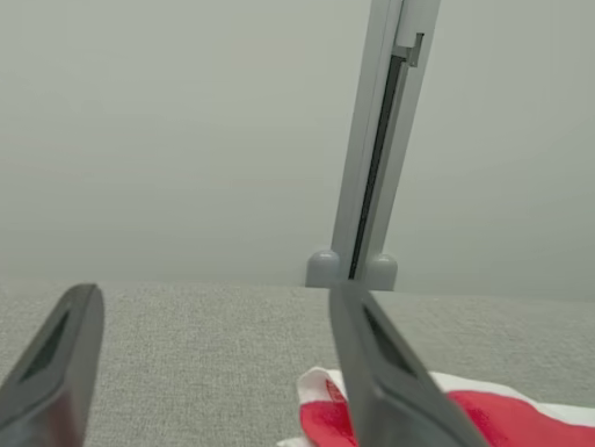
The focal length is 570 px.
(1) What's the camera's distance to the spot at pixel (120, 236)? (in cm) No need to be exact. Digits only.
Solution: 70
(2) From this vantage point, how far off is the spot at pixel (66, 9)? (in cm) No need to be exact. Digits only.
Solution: 59
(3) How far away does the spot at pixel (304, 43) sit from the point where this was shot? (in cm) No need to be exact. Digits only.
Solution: 64
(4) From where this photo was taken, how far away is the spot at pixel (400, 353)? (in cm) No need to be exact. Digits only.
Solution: 9
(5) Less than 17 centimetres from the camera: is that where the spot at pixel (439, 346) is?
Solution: nope
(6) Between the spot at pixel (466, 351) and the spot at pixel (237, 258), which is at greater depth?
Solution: spot at pixel (237, 258)
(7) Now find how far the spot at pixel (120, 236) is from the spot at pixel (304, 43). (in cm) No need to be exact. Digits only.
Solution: 32
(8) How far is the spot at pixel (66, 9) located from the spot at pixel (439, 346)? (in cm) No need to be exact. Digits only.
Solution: 50
